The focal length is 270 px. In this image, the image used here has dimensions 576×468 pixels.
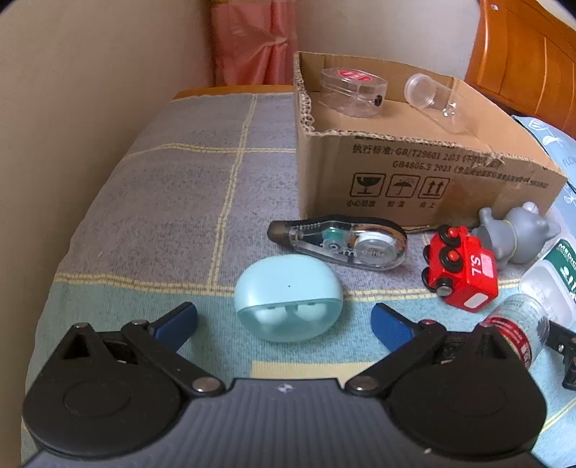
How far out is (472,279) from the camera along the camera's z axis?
13.1cm

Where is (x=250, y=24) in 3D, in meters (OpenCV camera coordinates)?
(-0.086, -0.536, 0.500)

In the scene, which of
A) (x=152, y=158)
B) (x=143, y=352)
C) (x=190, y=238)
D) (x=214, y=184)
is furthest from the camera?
(x=152, y=158)

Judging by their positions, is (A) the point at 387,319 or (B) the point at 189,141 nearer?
(A) the point at 387,319

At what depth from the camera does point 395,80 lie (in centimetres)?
30.1

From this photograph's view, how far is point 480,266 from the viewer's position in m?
0.14

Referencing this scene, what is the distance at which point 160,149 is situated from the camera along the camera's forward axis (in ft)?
0.80

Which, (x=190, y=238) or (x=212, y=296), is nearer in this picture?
(x=212, y=296)

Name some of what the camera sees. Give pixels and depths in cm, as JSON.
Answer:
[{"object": "toy train", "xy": [460, 266], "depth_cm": 13.7}, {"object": "pale blue earbud case", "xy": [288, 302], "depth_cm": 12.7}, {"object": "cardboard box", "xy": [414, 173], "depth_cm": 14.3}]

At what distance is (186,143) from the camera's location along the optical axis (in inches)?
9.88

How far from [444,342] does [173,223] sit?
0.18m

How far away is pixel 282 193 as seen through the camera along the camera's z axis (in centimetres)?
20.9

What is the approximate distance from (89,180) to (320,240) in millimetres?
286

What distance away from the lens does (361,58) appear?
0.927ft

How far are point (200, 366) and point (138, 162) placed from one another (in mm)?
206

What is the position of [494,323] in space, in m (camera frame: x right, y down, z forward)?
(0.110, 0.043, 0.105)

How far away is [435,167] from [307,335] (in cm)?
12.1

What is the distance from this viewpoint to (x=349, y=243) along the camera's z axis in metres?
0.15
